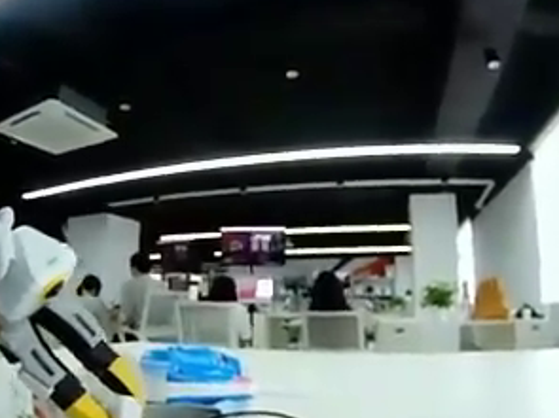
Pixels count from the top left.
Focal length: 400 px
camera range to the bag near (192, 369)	0.44 m
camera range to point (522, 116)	3.70 m
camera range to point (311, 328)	2.86 m
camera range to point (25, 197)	4.78 m
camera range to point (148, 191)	5.38 m
